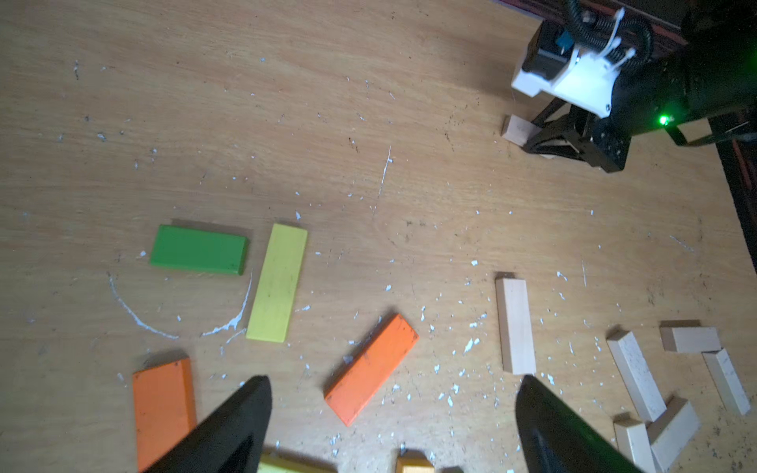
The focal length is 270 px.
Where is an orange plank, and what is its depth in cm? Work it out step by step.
Position in the image: (356, 386)
Edges: (356, 356), (386, 380)
Apparent size = √((386 - 356)² + (380 - 356)²) = 38 px
True size ≈ 3.2 cm
Distance = focal length × true size / apparent size = 270 × 3.2 / 38 = 22.7 cm
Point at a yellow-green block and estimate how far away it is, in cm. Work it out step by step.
Position in the image: (266, 327)
Edges: (259, 280), (296, 288)
Apparent size = √((296 - 259)² + (288 - 280)²) = 38 px
True size ≈ 2.9 cm
Distance = focal length × true size / apparent size = 270 × 2.9 / 38 = 20.6 cm
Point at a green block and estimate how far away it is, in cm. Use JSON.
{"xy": [195, 250], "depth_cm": 20.6}
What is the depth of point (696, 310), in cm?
38.8
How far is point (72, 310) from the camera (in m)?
0.19
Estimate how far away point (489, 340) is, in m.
0.28
